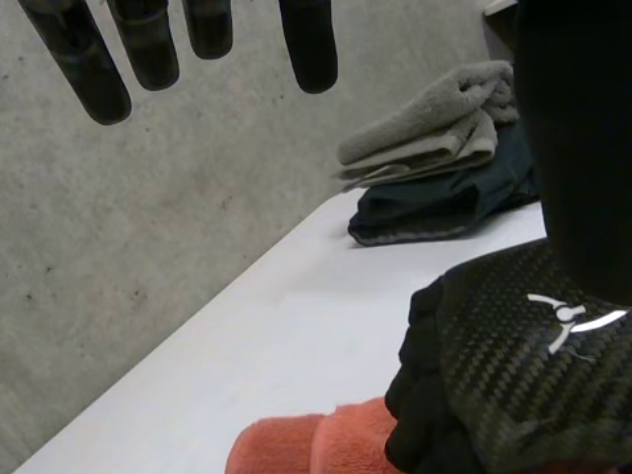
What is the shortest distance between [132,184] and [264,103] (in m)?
0.302

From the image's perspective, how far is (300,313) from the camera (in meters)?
0.582

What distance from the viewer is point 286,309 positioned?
61.1 cm

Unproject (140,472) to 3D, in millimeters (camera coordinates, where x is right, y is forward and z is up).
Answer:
(-152, 445, -203)

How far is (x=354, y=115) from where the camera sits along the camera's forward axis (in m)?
1.090

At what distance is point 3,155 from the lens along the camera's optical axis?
60.1 centimetres

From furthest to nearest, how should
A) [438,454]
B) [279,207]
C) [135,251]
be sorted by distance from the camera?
[279,207] > [135,251] > [438,454]

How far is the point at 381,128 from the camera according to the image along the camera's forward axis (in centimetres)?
62.0

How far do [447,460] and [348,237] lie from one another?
1.890 ft

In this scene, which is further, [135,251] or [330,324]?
[135,251]

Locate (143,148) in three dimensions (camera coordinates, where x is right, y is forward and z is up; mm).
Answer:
(-247, 734, 127)

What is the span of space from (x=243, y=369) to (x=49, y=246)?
29.9cm

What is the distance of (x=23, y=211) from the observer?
2.002 ft

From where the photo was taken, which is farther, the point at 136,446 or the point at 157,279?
the point at 157,279

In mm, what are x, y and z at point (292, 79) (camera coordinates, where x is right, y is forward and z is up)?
(-45, 967, 295)

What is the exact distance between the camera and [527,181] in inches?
21.68

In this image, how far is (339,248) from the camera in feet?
2.325

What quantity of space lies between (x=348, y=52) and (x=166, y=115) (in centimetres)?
49.6

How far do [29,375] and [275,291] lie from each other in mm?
307

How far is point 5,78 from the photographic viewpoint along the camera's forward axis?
0.613 m

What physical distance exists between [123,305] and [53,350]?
0.101 m

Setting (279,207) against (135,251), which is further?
(279,207)

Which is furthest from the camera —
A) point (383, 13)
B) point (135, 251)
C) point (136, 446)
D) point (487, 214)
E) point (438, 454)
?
point (383, 13)
